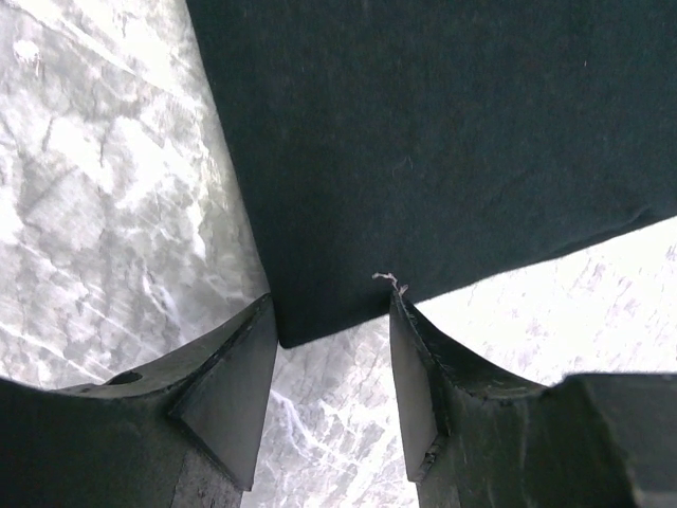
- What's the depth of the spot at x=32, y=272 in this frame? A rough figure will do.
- 0.12 meters
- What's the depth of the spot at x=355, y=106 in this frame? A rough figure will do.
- 0.13 meters
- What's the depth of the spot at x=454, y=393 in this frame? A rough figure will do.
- 0.07 meters
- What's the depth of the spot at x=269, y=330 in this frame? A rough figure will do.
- 0.13 meters
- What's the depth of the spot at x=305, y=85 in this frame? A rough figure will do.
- 0.12 meters
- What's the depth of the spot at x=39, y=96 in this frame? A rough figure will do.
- 0.10 meters
